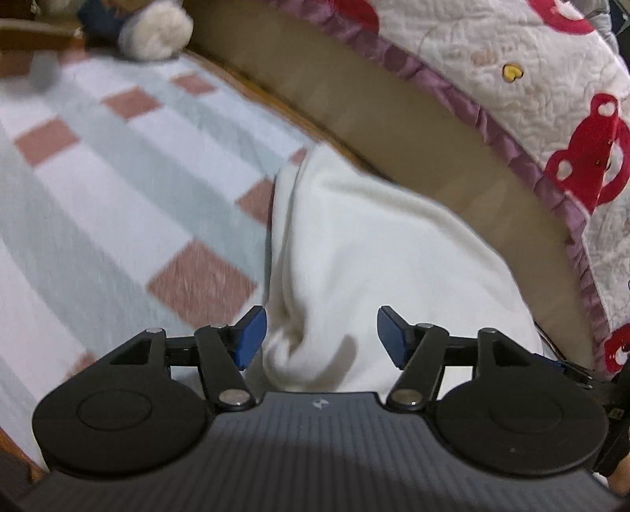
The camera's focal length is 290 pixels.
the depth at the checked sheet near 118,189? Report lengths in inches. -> 8.6 inches
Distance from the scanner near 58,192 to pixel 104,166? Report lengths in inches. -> no scanner in view
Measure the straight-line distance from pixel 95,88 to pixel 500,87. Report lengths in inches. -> 24.3 inches
